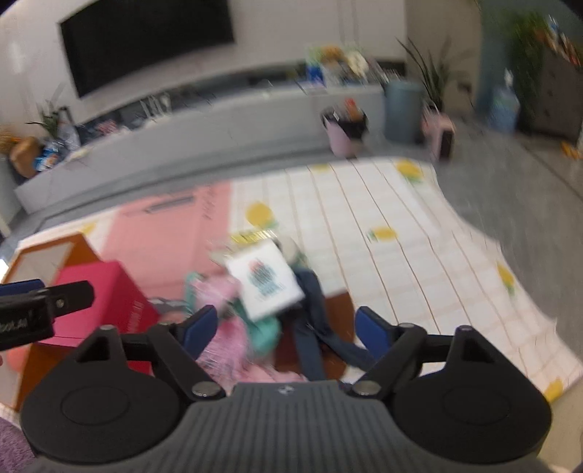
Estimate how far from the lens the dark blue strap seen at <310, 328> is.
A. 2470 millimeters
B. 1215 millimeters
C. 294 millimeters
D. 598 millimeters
C
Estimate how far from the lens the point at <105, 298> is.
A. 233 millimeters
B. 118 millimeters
A
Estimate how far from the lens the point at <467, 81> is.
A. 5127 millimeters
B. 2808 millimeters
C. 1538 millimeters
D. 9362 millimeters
C
